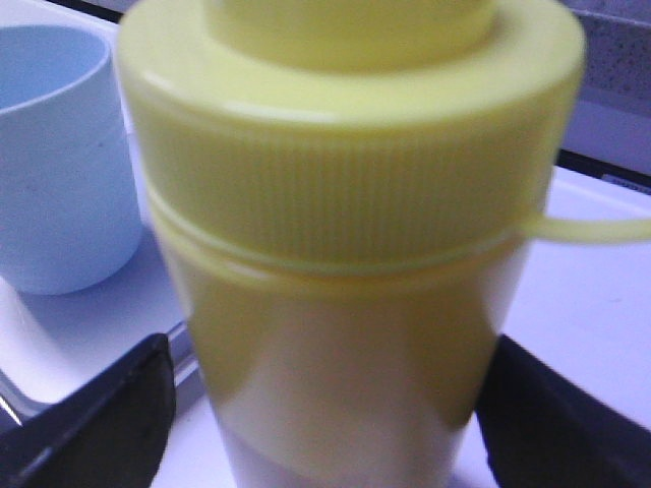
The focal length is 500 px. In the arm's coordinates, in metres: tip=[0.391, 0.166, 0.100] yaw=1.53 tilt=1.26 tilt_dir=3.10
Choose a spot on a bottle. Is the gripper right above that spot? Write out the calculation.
Bottle: pixel (349, 155)
Spot straight below the gripper: (335, 369)
Gap right in the picture ~ 0.002 m
Gap up in the picture ~ -0.023 m (measured parallel to the ground, though from here the point appears above the landing spot)
Picture right, in the arm's axes = (cos(yaw), sin(yaw)) = (cos(1.53), sin(1.53)) = (0.041, 0.999)
Picture up, in the arm's axes = (-sin(yaw), cos(yaw)) = (-0.999, 0.041)
Move = gap right * picture right + gap up * picture up = 0.002 * (0.041, 0.999) + (-0.023) * (-0.999, 0.041) = (0.023, 0.001) m
New position = tip + move = (0.391, 0.166) + (0.023, 0.001) = (0.414, 0.167) m
Length of the move = sqrt(0.023**2 + 0.001**2) = 0.023 m
Lined up (within 0.02 m)? 0.023 >= 0.02, so no
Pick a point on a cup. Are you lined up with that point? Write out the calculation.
Cup: pixel (71, 228)
Spot straight below the gripper: (335, 369)
Gap right in the picture ~ -0.090 m
Gap up in the picture ~ 0.066 m
Picture right, in the arm's axes = (cos(yaw), sin(yaw)) = (cos(1.53), sin(1.53)) = (0.041, 0.999)
Picture up, in the arm's axes = (-sin(yaw), cos(yaw)) = (-0.999, 0.041)
Move = gap right * picture right + gap up * picture up = -0.090 * (0.041, 0.999) + 0.066 * (-0.999, 0.041) = (-0.070, -0.087) m
New position = tip + move = (0.391, 0.166) + (-0.070, -0.087) = (0.321, 0.079) m
Length of the move = sqrt((-0.070)**2 + (-0.087)**2) = 0.112 m
Lined up (within 0.02 m)? 0.112 >= 0.02, so no
